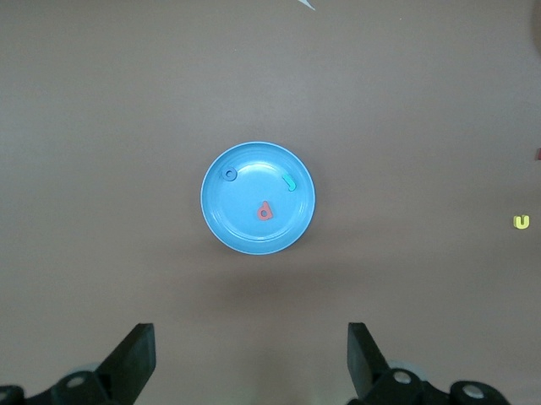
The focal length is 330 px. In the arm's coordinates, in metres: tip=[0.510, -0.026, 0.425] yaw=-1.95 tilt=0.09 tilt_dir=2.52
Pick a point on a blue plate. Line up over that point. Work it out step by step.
Blue plate: pixel (258, 193)
Going straight down, the gripper lands at: (272, 198)
Offset right in the picture ≈ -0.026 m
Offset up in the picture ≈ 0.008 m
Picture right, in the arm's axes = (cos(yaw), sin(yaw)) = (cos(-1.95), sin(-1.95)) = (-0.370, -0.929)
Picture up, in the arm's axes = (-sin(yaw), cos(yaw)) = (0.929, -0.370)
Move = offset right · picture right + offset up · picture up = -0.026 · (-0.370, -0.929) + 0.008 · (0.929, -0.370) = (0.017, 0.021) m
New position = tip + move = (0.510, -0.026) + (0.017, 0.021) = (0.527, -0.005) m
Length of the move = √(0.017² + 0.021²) = 0.027 m
Already lined up (within 0.02 m)? 0.027 ≥ 0.02, so no
